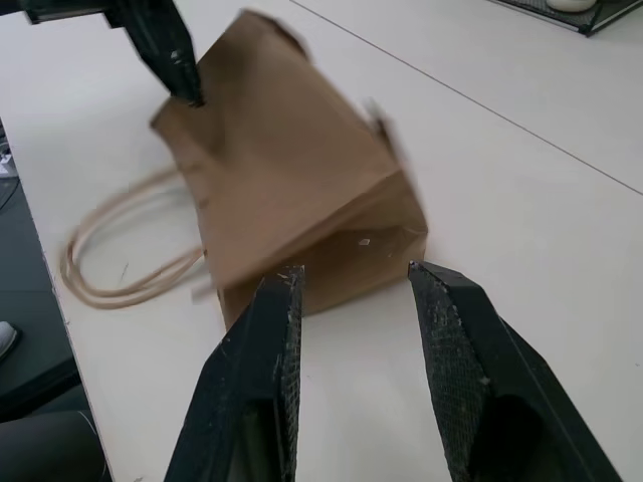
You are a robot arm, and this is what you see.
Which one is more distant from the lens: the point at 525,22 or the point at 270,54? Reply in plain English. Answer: That would be the point at 525,22.
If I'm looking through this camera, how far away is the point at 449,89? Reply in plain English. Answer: It's roughly 38.0 centimetres from the lens.
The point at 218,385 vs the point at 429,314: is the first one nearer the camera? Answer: Yes
